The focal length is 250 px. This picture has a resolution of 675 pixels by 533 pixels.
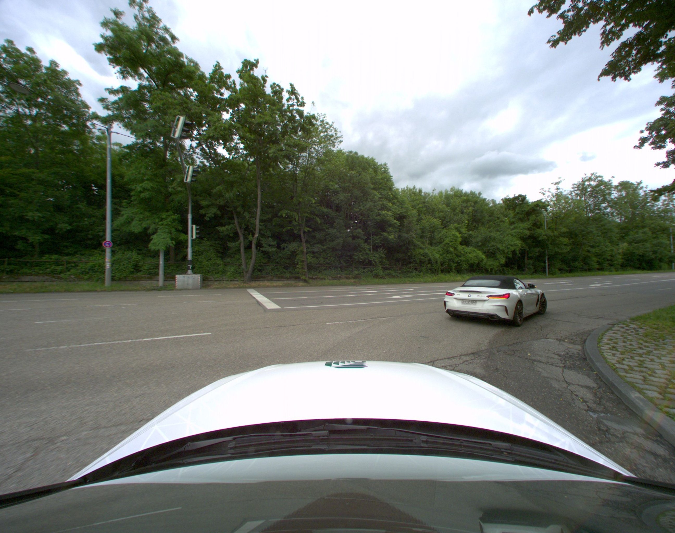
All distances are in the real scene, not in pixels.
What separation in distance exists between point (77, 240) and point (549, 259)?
2008 inches

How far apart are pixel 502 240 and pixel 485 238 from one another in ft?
9.78

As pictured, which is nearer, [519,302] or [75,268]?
[519,302]

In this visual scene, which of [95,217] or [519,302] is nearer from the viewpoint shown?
[519,302]

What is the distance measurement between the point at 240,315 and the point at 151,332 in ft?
7.93

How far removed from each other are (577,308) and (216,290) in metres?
18.6

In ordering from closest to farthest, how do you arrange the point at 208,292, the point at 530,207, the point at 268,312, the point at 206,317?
the point at 206,317 → the point at 268,312 → the point at 208,292 → the point at 530,207

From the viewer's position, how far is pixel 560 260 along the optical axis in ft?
121

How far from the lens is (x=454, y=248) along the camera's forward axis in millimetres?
28334

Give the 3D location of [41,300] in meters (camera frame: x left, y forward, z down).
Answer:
(13.81, 11.58, 1.62)

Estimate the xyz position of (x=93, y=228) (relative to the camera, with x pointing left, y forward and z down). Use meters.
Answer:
(17.81, 18.09, -2.57)

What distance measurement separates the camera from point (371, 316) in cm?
797

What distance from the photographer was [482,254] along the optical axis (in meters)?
29.6

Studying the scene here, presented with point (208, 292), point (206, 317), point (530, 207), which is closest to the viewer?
point (206, 317)

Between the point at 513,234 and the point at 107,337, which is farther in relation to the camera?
the point at 513,234

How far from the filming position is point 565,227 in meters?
32.7

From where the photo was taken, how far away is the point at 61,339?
5.29 meters

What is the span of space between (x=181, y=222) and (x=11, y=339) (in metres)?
17.9

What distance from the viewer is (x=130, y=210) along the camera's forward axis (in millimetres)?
17457

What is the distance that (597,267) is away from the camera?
39.9 metres

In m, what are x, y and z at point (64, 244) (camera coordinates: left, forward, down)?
(19.57, 17.78, -1.44)

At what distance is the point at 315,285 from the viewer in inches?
789

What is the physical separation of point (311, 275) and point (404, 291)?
9.14 m
